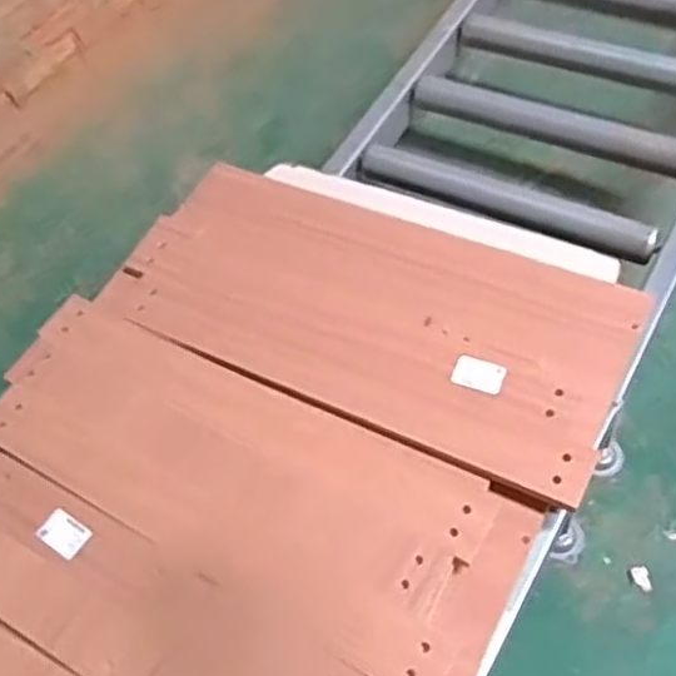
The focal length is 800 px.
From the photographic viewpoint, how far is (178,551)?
0.943 m

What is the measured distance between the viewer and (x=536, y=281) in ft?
3.766

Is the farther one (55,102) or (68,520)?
(55,102)

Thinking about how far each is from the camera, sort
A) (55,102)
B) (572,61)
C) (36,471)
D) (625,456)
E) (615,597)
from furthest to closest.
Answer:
1. (55,102)
2. (572,61)
3. (625,456)
4. (615,597)
5. (36,471)

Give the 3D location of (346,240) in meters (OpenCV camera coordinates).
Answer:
(0.012, -0.145, 1.200)

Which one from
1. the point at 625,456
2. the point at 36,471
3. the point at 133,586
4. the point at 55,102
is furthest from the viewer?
the point at 55,102

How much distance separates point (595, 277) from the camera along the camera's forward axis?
46.24 inches

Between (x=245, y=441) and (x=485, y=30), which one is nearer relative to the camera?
(x=245, y=441)

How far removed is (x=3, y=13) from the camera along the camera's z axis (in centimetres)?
201.8

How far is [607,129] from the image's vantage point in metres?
1.344

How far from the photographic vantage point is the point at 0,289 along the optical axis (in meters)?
1.700

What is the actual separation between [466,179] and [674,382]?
0.522 metres

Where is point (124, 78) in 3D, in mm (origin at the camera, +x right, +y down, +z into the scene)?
(-596, -725, 2255)

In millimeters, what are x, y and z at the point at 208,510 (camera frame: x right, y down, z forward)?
(-157, 210, 965)

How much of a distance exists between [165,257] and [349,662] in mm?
661

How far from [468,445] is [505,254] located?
1.118ft

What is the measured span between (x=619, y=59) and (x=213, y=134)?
0.947 m

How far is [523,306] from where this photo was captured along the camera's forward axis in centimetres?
111.1

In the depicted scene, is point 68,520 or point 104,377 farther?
point 104,377

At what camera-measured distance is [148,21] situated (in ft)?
7.492

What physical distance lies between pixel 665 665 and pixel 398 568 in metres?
0.544

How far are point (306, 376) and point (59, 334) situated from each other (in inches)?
15.09

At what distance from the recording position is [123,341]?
1.141 metres
